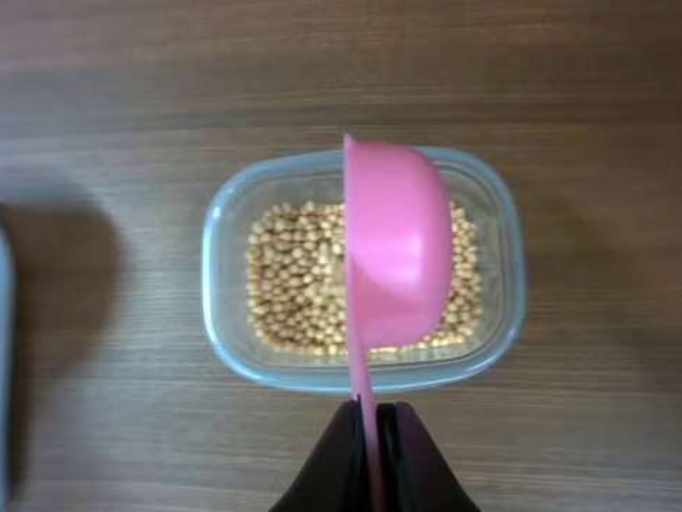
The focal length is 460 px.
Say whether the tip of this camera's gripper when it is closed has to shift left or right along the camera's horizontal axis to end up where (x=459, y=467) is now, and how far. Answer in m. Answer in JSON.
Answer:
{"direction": "right", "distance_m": 0.065}

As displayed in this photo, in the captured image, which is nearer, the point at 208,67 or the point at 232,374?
the point at 232,374

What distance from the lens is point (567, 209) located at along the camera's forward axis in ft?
0.94

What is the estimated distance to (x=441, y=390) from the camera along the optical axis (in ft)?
0.93

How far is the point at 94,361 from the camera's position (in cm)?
31.6

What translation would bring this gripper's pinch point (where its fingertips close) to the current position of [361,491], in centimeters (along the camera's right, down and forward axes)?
(-0.4, 0.1, -2.4)

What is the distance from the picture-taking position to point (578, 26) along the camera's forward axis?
302 mm

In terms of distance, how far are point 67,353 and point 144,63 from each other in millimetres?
209

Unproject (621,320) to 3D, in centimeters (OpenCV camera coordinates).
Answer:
(17.5, 4.0, 27.2)

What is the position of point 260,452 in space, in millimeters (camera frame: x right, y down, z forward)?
(-50, 123, 293)

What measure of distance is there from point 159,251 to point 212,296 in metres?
0.10

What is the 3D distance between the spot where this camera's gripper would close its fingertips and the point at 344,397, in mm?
202

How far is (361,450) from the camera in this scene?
0.245 feet

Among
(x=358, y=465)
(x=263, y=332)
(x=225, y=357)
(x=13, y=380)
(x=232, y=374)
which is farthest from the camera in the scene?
(x=13, y=380)

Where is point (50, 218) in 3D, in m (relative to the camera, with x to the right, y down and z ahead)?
(-0.202, -0.026, 0.336)

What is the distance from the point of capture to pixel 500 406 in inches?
10.84

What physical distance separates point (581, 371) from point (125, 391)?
0.954 ft

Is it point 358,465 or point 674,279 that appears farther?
point 674,279

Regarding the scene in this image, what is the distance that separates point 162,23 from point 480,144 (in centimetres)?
24.7

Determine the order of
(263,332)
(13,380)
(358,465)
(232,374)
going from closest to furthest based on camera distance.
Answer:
1. (358,465)
2. (263,332)
3. (232,374)
4. (13,380)

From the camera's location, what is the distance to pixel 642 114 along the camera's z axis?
0.29 metres

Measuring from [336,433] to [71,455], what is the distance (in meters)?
0.31

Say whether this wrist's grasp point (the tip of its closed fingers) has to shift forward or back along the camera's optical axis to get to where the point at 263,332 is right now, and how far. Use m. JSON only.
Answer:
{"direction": "forward", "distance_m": 0.165}

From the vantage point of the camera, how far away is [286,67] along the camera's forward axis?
32.8cm

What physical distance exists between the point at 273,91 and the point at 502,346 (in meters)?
0.23

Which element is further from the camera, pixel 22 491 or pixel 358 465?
pixel 22 491

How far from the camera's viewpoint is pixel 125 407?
30.9 centimetres
